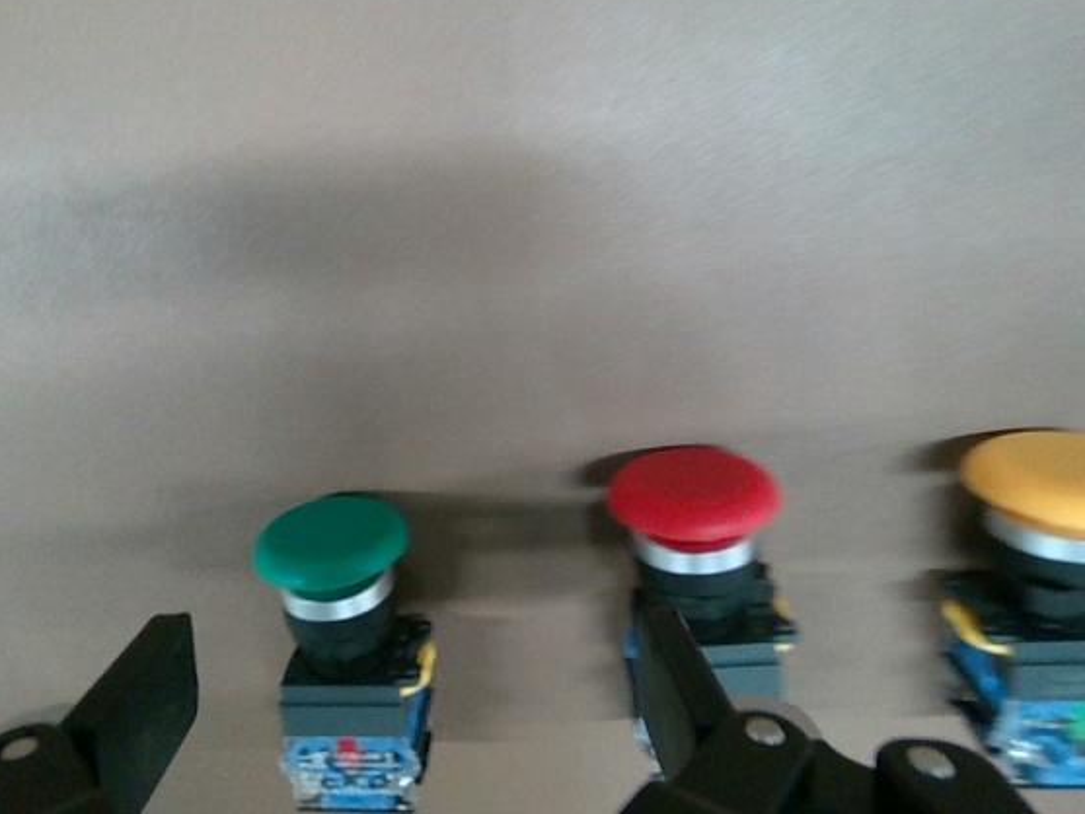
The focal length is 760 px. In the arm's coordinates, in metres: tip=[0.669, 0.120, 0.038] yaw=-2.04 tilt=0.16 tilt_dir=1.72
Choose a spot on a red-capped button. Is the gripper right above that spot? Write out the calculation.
Red-capped button: at (692, 499)
Where the gripper would land: (445, 537)
Gap right in the image ≈ 0.060 m
Gap up in the image ≈ 0.024 m
Image right, in the arm's axes = (cos(yaw), sin(yaw)) = (cos(-2.04), sin(-2.04)) = (-0.452, -0.892)
Image up, in the arm's axes = (-sin(yaw), cos(yaw)) = (0.892, -0.452)
Move = gap right × image right + gap up × image up = 0.060 × (-0.452, -0.892) + 0.024 × (0.892, -0.452) = (-0.006, -0.064) m
Goal = tip + move = (0.669, 0.120) + (-0.006, -0.064) = (0.663, 0.056) m
Length of the move = √((-0.006)² + (-0.064)²) = 0.064 m
Lined up (within 0.02 m)? 0.064 ≥ 0.02, so no
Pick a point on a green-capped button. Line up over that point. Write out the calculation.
Green-capped button: at (334, 546)
Where the gripper would land: (445, 537)
Gap right in the image ≈ -0.025 m
Gap up in the image ≈ 0.007 m
Image right, in the arm's axes = (cos(yaw), sin(yaw)) = (cos(-2.04), sin(-2.04)) = (-0.452, -0.892)
Image up, in the arm's axes = (-sin(yaw), cos(yaw)) = (0.892, -0.452)
Move = gap right × image right + gap up × image up = -0.025 × (-0.452, -0.892) + 0.007 × (0.892, -0.452) = (0.018, 0.019) m
Goal = tip + move = (0.669, 0.120) + (0.018, 0.019) = (0.687, 0.139) m
Length of the move = √(0.018² + 0.019²) = 0.026 m
Already lined up (within 0.02 m)? 0.026 ≥ 0.02, so no
